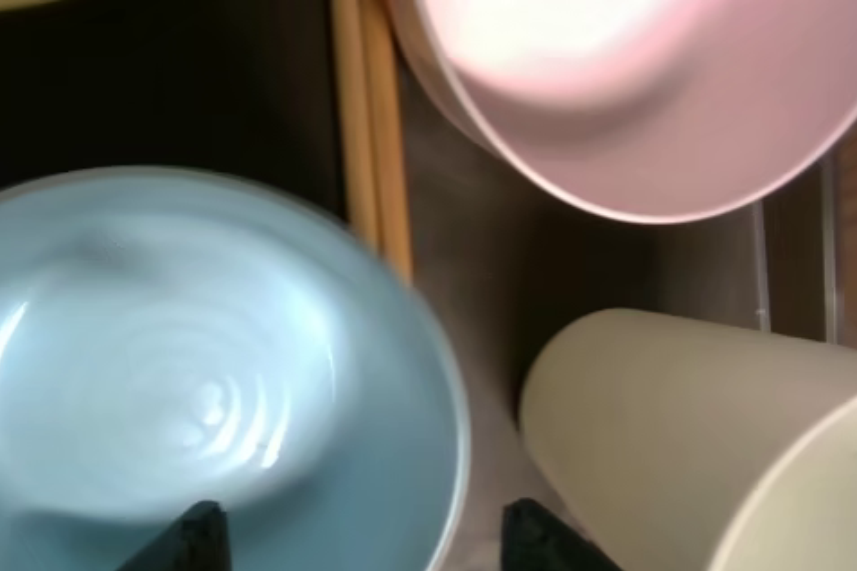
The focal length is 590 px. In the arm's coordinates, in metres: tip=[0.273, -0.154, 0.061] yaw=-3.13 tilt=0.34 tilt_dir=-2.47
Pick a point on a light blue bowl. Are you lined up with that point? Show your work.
Light blue bowl: pixel (133, 347)
Where the gripper would land: (291, 388)
Offset right in the picture: about -0.040 m
Offset up in the picture: about 0.013 m
Picture right, in the arm's axes = (cos(yaw), sin(yaw)) = (cos(-3.13), sin(-3.13)) = (-1.000, -0.012)
Picture up, in the arm's axes = (-sin(yaw), cos(yaw)) = (0.012, -1.000)
Move = offset right * picture right + offset up * picture up = -0.040 * (-1.000, -0.012) + 0.013 * (0.012, -1.000) = (0.040, -0.013) m
Goal = tip + move = (0.273, -0.154) + (0.040, -0.013) = (0.313, -0.167) m
Length of the move = sqrt(0.040^2 + (-0.013)^2) = 0.042 m
Lined up (within 0.02 m)? 0.042 >= 0.02, so no
